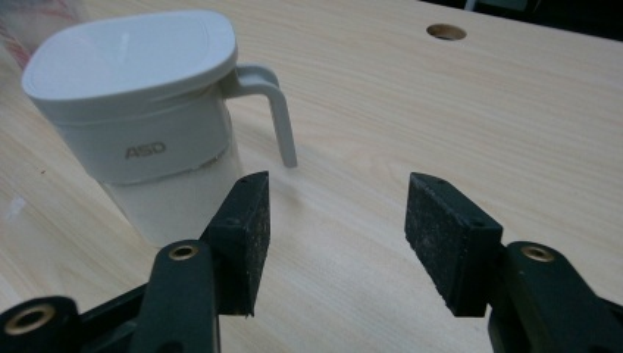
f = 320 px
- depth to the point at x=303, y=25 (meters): 0.421
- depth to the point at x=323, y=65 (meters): 0.353
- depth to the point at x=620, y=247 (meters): 0.199
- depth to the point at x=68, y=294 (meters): 0.183
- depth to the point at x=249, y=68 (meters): 0.167
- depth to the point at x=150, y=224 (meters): 0.178
